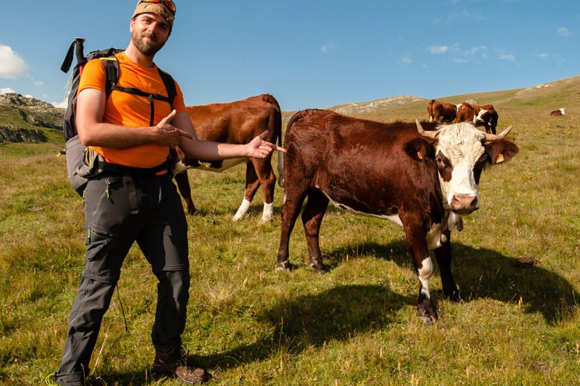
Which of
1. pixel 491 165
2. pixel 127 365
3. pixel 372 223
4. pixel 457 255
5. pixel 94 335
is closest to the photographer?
pixel 94 335

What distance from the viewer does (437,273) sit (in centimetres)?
701

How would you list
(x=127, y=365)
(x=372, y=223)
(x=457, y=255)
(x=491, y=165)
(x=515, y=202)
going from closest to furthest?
(x=127, y=365) < (x=491, y=165) < (x=457, y=255) < (x=372, y=223) < (x=515, y=202)

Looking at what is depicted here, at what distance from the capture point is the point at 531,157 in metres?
17.1

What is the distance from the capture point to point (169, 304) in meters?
3.87

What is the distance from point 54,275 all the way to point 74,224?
2752 mm

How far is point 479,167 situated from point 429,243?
1324 mm

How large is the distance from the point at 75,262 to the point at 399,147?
5574 mm

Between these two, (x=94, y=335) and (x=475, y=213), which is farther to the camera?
(x=475, y=213)

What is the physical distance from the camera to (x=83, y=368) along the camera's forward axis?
11.9ft

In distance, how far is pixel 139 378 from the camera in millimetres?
4121

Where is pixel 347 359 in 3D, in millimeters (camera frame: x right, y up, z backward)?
(604, -1785, -4522)

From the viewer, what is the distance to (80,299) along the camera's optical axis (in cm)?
348

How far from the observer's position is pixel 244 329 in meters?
5.03

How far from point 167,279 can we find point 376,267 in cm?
418

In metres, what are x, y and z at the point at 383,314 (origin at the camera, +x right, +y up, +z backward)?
(1.22, -1.60, -5.58)

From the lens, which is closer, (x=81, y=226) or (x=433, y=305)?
(x=433, y=305)

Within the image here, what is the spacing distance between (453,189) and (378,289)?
2.26 meters

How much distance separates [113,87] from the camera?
326cm

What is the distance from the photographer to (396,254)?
25.3 ft

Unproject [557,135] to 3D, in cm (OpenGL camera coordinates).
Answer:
(1418, 316, -2263)

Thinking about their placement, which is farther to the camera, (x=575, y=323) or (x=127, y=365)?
(x=575, y=323)

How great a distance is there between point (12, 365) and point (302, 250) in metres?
4.89
